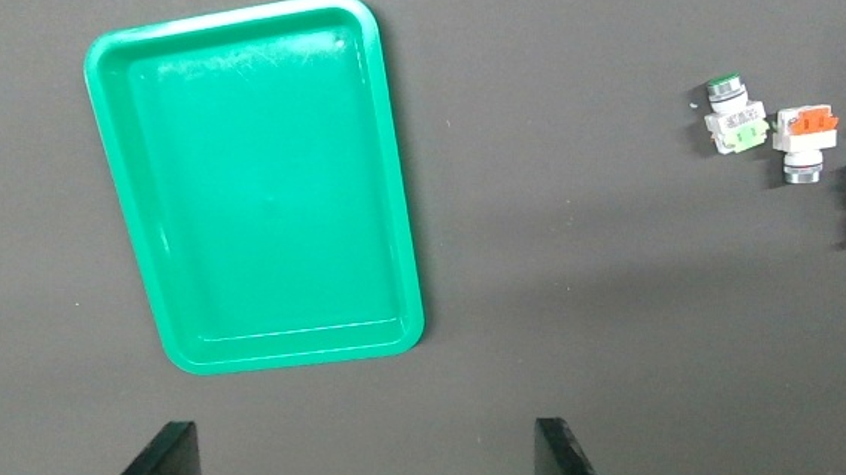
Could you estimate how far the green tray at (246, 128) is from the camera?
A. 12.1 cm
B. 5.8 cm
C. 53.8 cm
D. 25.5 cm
C.
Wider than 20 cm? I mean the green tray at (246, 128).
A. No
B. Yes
B.
